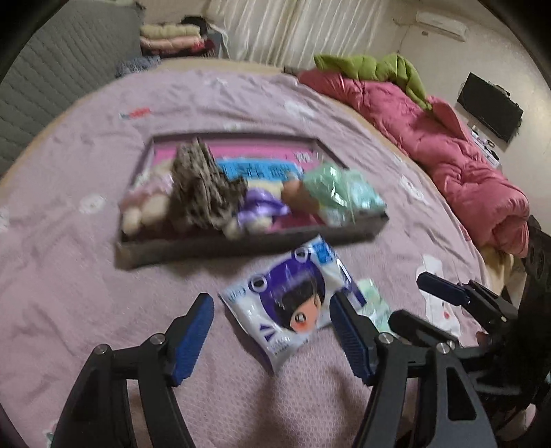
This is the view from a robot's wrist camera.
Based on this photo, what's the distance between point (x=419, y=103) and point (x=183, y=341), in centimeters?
Approximately 120.8 centimeters.

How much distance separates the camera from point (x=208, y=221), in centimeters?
Depth: 14.2 centimeters.

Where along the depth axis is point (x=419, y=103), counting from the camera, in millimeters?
The depth is 685 millimeters.

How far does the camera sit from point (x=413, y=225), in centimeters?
Somewhere near 32.3 centimeters.

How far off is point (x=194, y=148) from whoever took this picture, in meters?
It's about 0.177 meters away.

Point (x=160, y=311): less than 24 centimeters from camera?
yes

